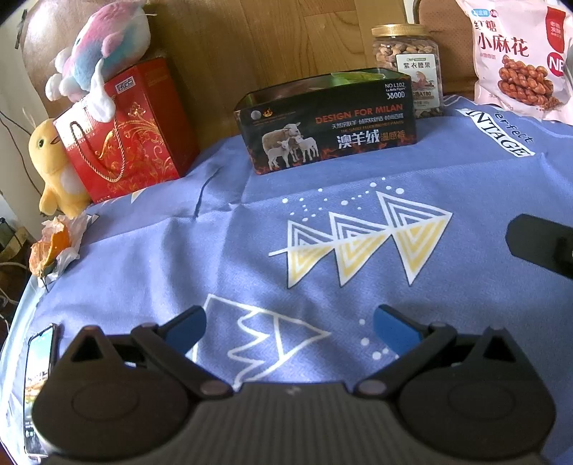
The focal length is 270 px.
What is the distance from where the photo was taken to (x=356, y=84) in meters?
0.235

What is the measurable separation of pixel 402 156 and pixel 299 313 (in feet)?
0.665

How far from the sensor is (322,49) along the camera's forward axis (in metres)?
0.352

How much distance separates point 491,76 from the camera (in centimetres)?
28.9

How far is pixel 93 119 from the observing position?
288mm

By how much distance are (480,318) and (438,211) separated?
0.316 feet

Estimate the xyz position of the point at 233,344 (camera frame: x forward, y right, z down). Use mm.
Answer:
(159, -38, 63)

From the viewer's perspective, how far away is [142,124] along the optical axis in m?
0.309

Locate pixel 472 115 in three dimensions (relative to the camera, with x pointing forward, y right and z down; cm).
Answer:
(28.9, 26.2, -19.0)

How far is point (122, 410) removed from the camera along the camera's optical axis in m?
0.045

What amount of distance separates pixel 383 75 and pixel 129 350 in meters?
0.387

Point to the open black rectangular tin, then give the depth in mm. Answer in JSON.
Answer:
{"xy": [330, 123], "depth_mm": 265}

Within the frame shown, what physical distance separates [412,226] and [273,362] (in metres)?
0.140

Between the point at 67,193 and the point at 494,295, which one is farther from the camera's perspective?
the point at 67,193

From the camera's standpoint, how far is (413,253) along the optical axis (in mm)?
173

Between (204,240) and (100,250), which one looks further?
(100,250)

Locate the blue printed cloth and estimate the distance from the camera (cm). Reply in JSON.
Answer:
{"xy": [142, 271], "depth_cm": 23.3}

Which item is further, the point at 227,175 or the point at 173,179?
the point at 173,179

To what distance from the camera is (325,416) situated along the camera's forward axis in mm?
50
